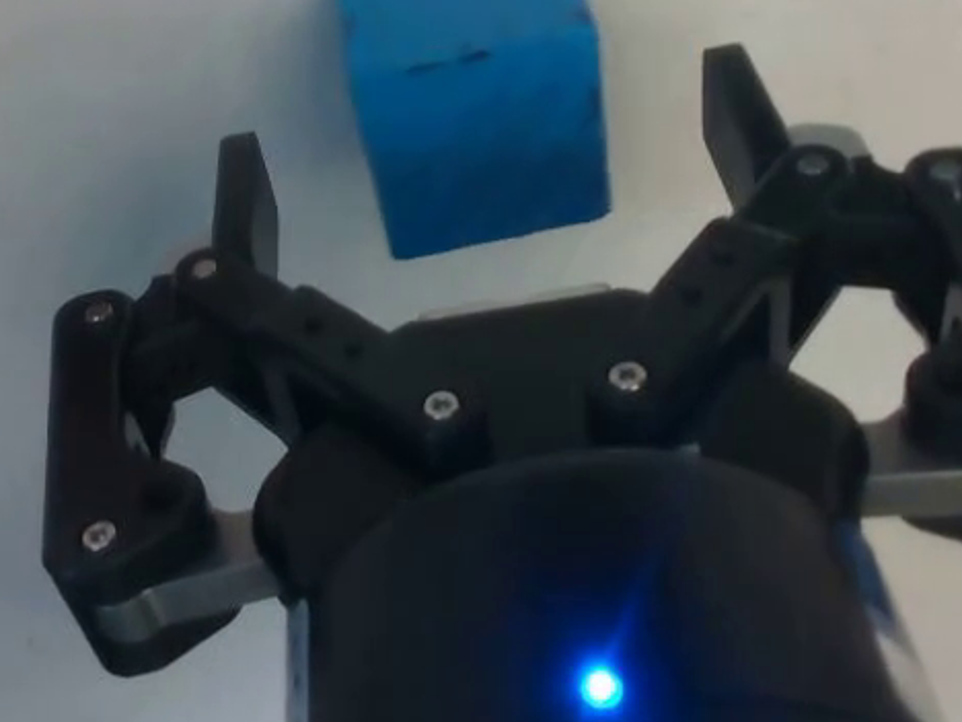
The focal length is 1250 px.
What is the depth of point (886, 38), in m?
0.301
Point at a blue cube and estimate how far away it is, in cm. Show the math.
Pixel: (471, 29)
Opposite edges: (355, 112), (598, 59)
Size in the image = √((598 − 355)² + (112 − 59)²) = 249 px
Real size ≈ 4.8 cm
Depth = focal length × real size / size in the image = 1250 × 4.8 / 249 = 24.1 cm
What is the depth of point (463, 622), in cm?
10.9
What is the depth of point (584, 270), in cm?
34.4
